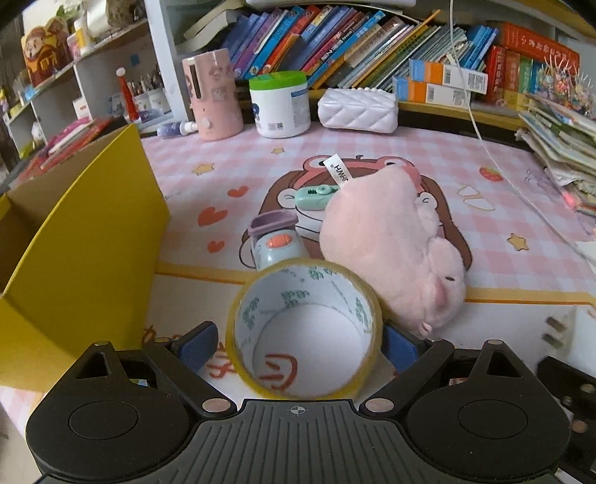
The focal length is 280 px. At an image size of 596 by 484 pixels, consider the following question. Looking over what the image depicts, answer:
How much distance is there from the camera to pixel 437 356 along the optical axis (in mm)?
81

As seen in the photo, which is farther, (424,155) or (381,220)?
(424,155)

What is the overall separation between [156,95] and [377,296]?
863 mm

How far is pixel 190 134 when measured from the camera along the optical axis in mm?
507

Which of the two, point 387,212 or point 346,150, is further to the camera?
point 346,150

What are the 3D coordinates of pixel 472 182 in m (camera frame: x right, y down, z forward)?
(0.221, -0.094, 0.297)

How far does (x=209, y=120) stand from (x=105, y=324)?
0.400 meters

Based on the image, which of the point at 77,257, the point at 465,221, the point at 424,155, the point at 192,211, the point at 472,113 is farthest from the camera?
the point at 472,113

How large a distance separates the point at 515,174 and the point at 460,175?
0.112m

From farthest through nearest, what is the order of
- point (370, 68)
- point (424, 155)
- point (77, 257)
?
point (370, 68)
point (424, 155)
point (77, 257)

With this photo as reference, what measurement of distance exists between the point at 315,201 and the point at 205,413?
0.236 metres

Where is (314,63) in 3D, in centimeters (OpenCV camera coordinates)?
(3.1, -39.1, 46.3)

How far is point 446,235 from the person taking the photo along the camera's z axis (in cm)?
23.6

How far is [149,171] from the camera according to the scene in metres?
0.252

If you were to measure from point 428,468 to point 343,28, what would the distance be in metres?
0.600

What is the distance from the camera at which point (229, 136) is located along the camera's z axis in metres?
0.457

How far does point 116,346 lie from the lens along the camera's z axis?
151mm

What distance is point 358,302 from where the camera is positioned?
6.43 inches

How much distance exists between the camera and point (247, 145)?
0.418 m

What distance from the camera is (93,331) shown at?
0.130 meters

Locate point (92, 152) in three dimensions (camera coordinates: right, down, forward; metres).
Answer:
(-0.221, -0.112, 0.221)

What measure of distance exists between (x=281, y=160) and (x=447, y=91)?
34.2cm

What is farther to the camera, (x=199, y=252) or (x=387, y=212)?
(x=199, y=252)
